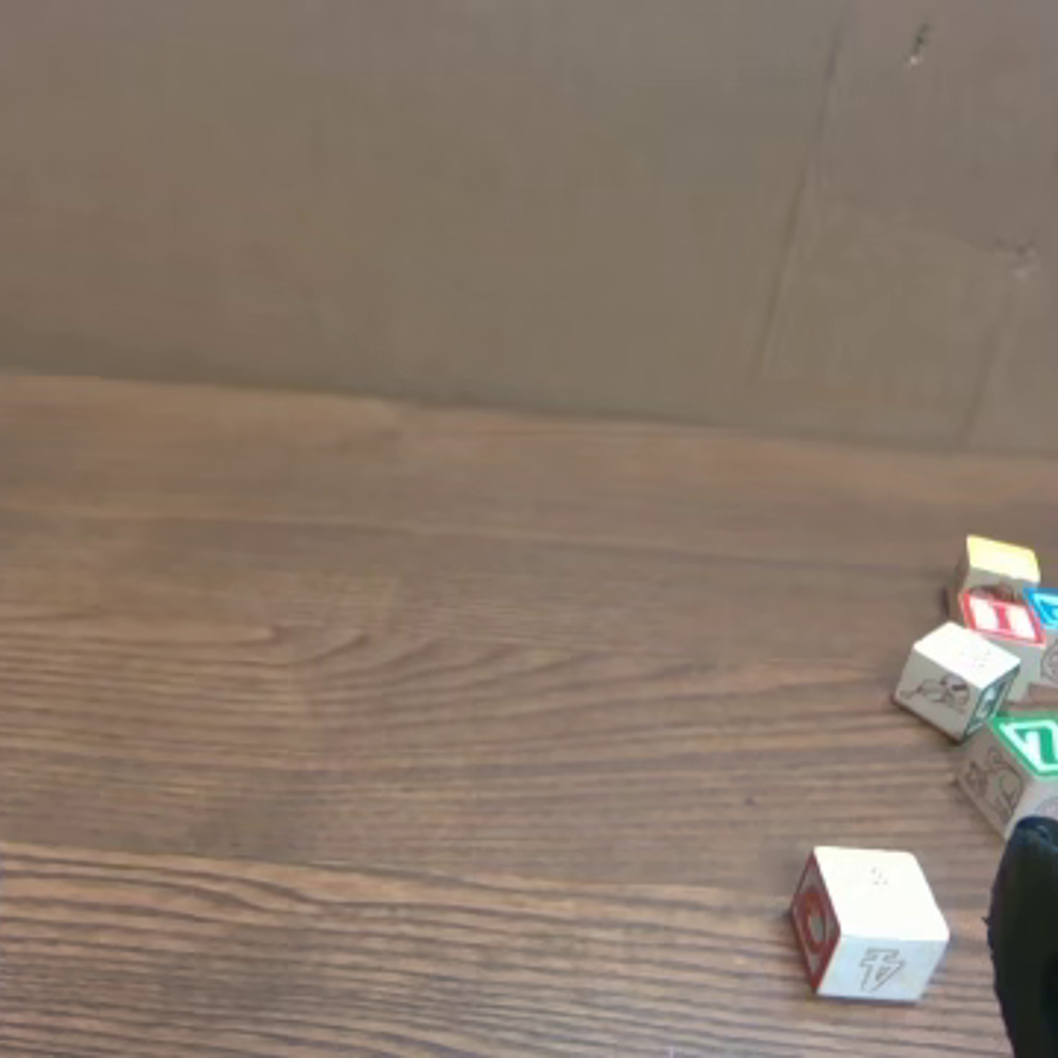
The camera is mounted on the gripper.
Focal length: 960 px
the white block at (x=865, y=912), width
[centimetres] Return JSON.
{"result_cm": 4.2}
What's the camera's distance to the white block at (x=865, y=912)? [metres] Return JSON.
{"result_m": 0.260}
